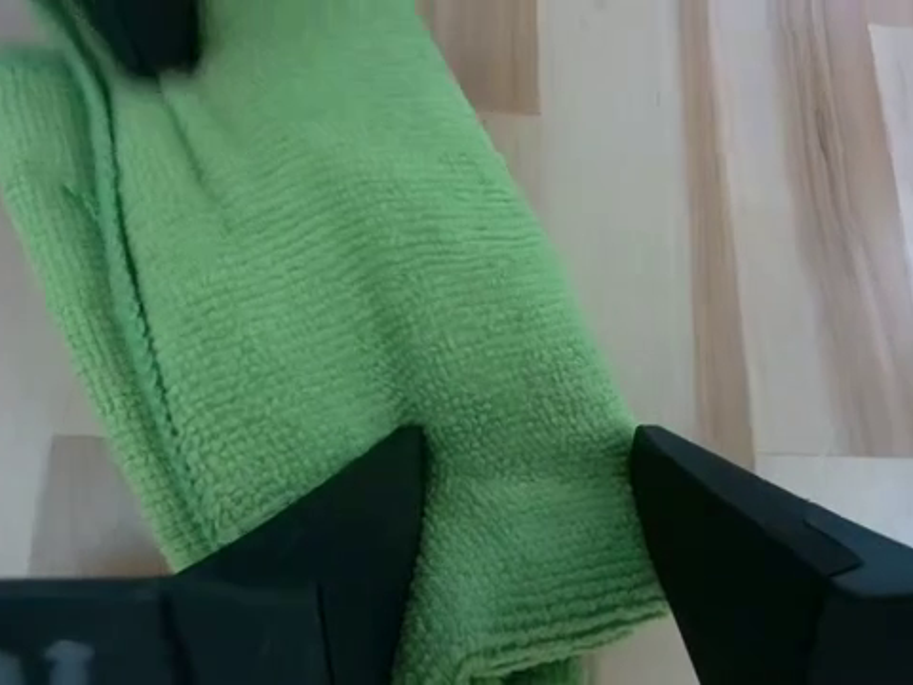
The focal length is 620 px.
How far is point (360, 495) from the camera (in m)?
0.078
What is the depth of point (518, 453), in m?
0.106
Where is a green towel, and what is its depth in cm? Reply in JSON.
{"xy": [293, 257], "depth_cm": 11.2}
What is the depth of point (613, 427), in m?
0.108
